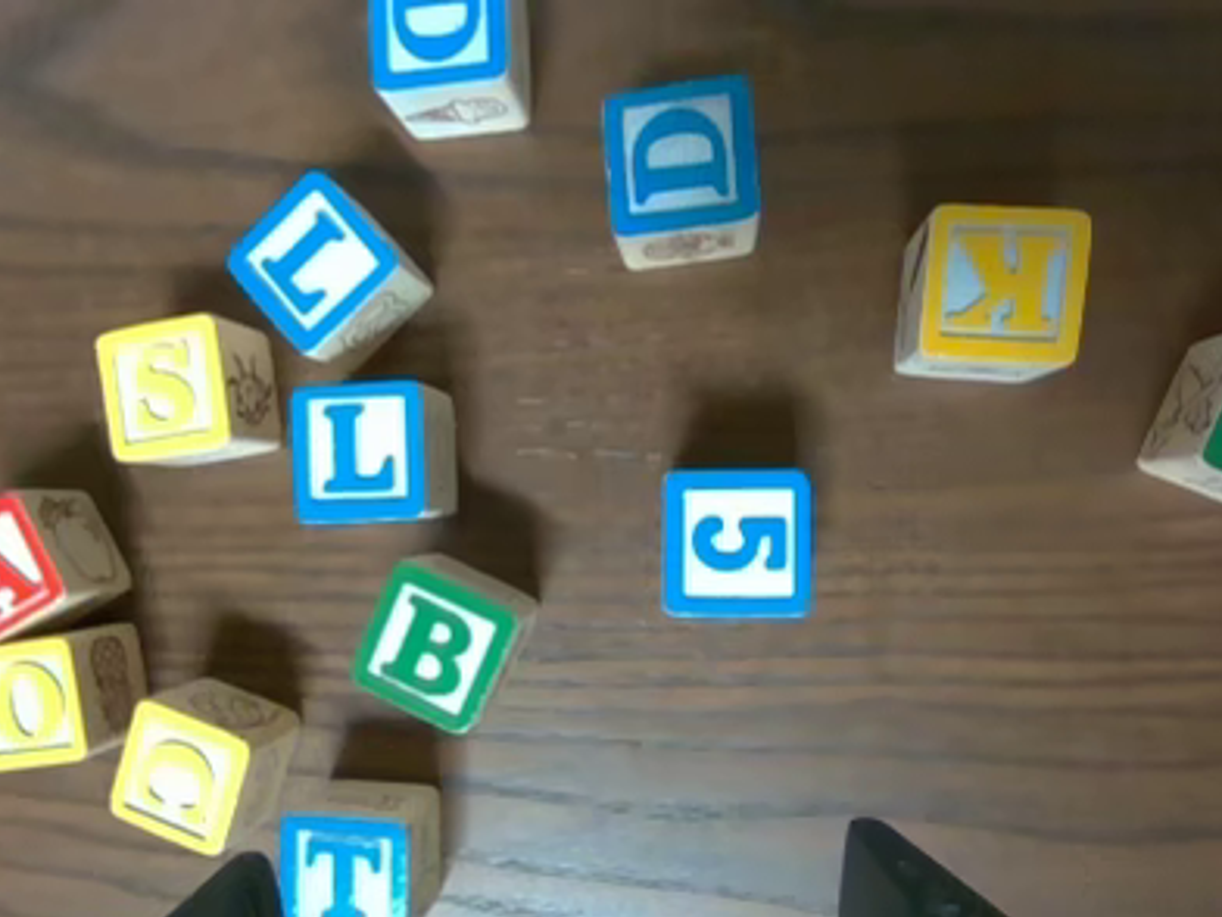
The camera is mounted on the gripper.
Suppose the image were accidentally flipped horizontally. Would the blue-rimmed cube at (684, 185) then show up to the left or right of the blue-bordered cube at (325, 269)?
left
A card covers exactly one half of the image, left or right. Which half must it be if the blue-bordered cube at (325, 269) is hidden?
left
